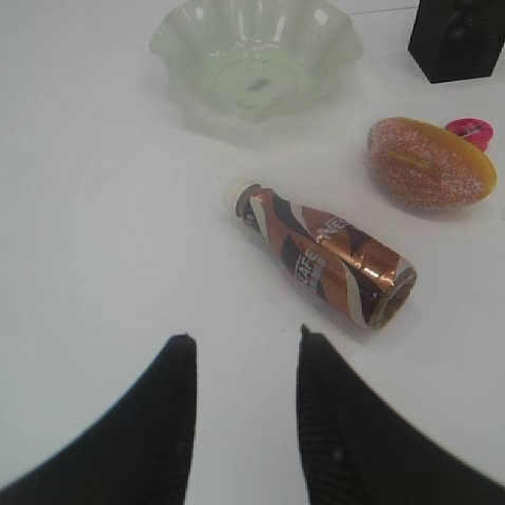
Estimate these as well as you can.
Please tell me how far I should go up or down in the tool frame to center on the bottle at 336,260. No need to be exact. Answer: 7 centimetres down
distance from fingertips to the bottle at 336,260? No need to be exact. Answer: about 25 centimetres
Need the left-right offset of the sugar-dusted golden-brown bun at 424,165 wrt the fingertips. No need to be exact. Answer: 15 centimetres to the right
